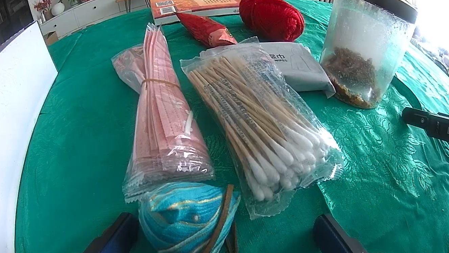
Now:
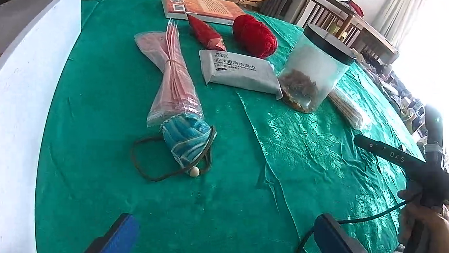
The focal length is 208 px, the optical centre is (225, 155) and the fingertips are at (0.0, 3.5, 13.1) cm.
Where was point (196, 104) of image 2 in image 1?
[190, 152]
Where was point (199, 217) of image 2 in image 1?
out of view
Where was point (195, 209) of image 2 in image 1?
out of view
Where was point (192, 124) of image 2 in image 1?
[174, 219]
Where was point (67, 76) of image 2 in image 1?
[37, 137]
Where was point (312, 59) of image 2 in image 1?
[359, 26]
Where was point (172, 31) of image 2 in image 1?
[153, 37]
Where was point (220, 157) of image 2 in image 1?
[254, 239]
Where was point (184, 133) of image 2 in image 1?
[162, 236]
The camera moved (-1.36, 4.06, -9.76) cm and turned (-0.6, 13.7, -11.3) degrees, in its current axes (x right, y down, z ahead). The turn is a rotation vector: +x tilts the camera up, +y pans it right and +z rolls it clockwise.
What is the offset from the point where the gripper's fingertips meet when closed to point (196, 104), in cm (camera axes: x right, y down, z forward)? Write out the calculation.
Match in image 1: (190, 152)
Lens distortion: small
With the camera's turn undone = (190, 152) rotated by (0.6, -13.7, 11.3) degrees = (138, 137)
Disparity in x = 138 - 196 = -58 px
Pixels from centre = 138 - 225 = -87 px
Depth = (focal length * move right - pixels from centre * move ahead) / disparity = (208 * (-1.36) - (-87) * (-9.76)) / (-58) = (-282.88 - 849.12) / (-58) = -1132 / (-58) = 19.5 cm
Right of the camera = (x - centre x) * depth / focal length = (196 - 225) * 19.5 / 208 = -2.7 cm
Down from the camera = (y - centre y) * depth / focal length = (104 - 155) * 19.5 / 208 = -4.8 cm
From the fingertips = (right, down, depth) - fingertips = (-2.7, -4.8, 19.5) - (0.0, 3.5, 13.1) = (-2.7, -8.3, 6.4) cm
Between the fingers? no
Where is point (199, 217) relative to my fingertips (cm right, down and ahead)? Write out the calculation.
Match in image 1: out of view, so can't triangulate
Depth ≈ 16.3 cm
Right of the camera ≈ -2.1 cm
Down from the camera ≈ 5.1 cm
From the fingertips = (right, down, depth) - fingertips = (-2.1, 5.1, 16.3) - (0.0, 3.5, 13.1) = (-2.1, 1.6, 3.2) cm
Between the fingers? no
